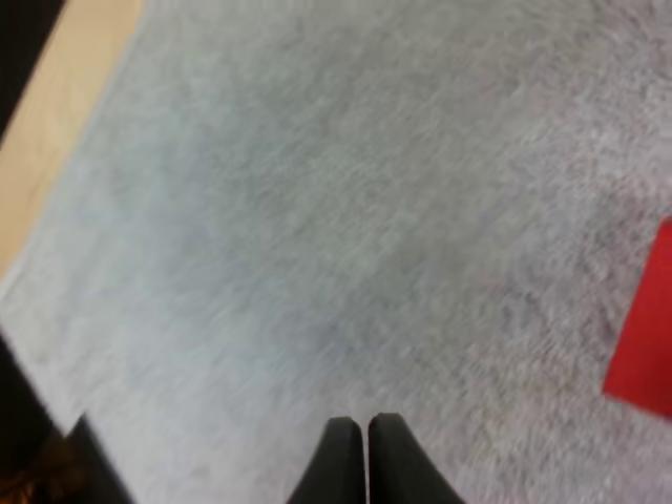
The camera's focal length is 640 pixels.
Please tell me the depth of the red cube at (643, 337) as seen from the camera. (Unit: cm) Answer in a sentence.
The distance between the lens and the red cube at (643, 337) is 12.8 cm.
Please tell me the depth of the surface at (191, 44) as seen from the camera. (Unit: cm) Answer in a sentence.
The distance between the lens and the surface at (191, 44) is 23.9 cm.
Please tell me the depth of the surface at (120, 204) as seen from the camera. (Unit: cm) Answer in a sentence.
The distance between the lens and the surface at (120, 204) is 27.6 cm.
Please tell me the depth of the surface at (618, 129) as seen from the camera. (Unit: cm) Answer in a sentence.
The distance between the lens and the surface at (618, 129) is 15.9 cm.
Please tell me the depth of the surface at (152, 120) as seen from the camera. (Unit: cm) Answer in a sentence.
The distance between the lens and the surface at (152, 120) is 25.7 cm.
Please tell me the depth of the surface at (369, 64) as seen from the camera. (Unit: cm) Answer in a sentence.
The distance between the lens and the surface at (369, 64) is 19.7 cm.
